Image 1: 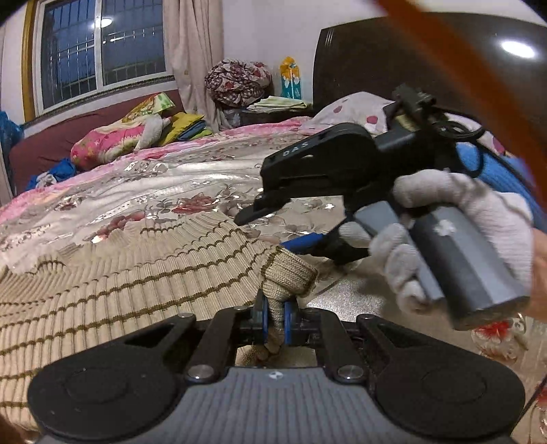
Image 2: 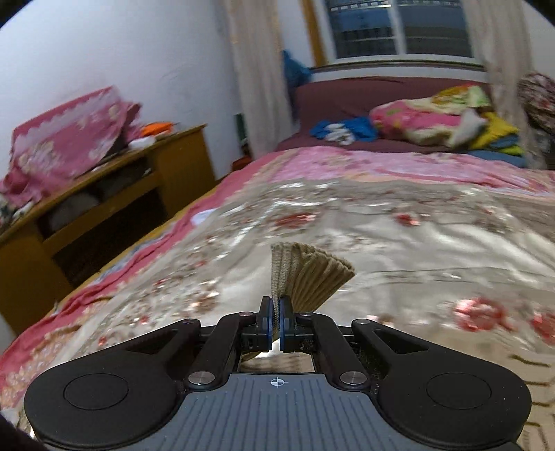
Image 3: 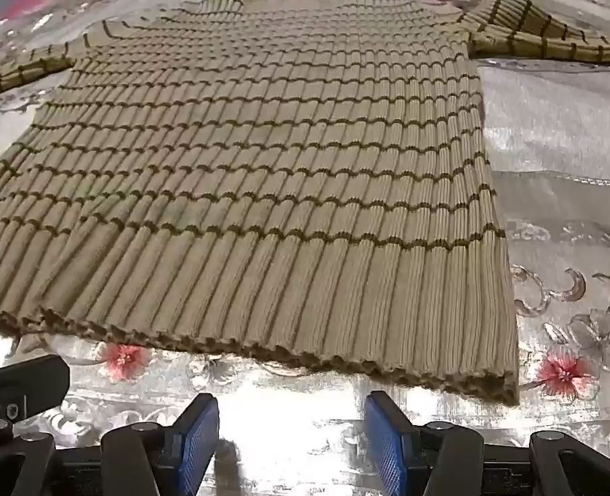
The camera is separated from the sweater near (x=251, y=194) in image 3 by 10 in.
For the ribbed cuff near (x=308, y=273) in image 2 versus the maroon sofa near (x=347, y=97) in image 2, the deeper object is the maroon sofa.
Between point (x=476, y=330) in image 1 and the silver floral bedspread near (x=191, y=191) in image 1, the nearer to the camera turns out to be point (x=476, y=330) in image 1.
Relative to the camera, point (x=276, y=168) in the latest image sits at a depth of 11 in.
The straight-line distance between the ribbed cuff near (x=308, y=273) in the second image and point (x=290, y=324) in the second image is 2 in.
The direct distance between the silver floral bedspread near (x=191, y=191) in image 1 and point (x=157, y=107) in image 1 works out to 57 in.
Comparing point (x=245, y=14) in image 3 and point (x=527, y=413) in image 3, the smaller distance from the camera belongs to point (x=527, y=413) in image 3.
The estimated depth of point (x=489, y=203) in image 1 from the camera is 4 in.
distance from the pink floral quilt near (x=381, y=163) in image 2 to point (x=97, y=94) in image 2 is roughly 59 in
